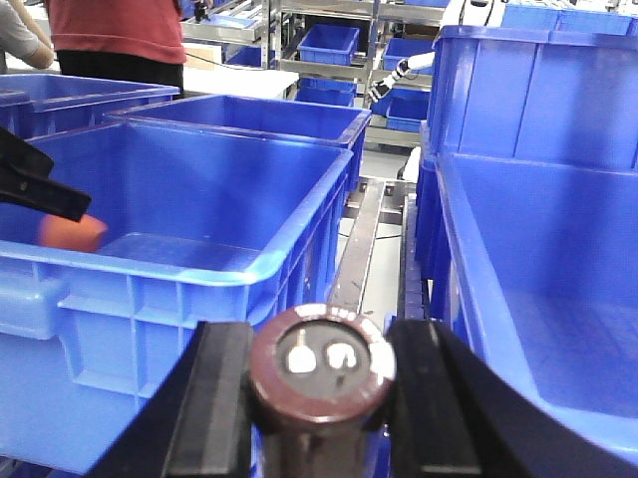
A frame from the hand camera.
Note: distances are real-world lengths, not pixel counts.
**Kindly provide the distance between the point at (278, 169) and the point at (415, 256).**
0.252 meters

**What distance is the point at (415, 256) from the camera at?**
0.750 meters

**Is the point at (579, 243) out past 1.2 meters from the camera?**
No

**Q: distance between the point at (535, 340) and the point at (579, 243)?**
0.143 meters

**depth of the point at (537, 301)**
0.617 meters

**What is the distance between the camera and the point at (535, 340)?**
0.543 meters

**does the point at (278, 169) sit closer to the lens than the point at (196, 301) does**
No

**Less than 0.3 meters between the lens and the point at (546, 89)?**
No

